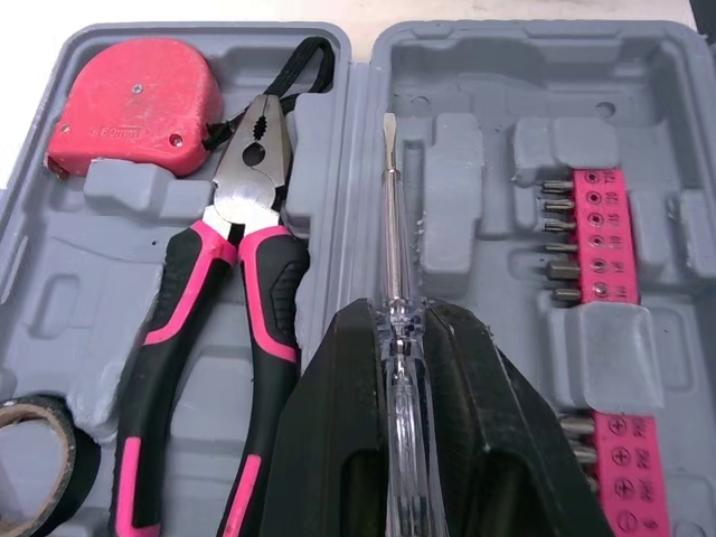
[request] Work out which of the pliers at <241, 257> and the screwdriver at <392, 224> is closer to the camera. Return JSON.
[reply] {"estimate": "screwdriver"}
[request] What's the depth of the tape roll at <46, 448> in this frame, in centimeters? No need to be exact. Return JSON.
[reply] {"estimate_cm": 13}
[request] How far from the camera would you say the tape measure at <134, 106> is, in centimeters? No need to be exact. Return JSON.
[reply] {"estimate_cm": 16}
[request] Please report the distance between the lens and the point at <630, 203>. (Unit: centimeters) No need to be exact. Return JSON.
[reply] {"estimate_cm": 14}
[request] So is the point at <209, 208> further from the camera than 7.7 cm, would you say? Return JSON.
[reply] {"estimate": true}
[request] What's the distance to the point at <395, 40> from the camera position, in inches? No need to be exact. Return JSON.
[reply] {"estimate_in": 6}
